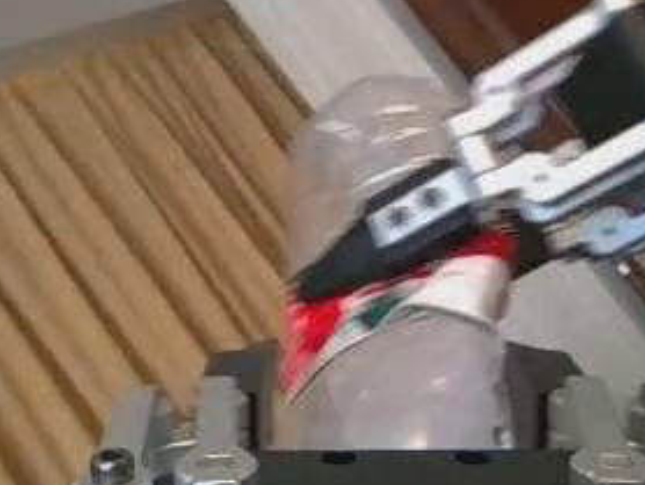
(1) how far apart the spot at (131, 24) and the spot at (314, 66)
Measure in m. Just the number.
Solution: 0.67
(2) If you measured from the camera, would the spot at (186, 114) or the spot at (314, 66) be closer?
Solution: spot at (314, 66)
(3) Need the closer of the spot at (3, 342) and the spot at (131, 24) to the camera.
Solution: spot at (3, 342)
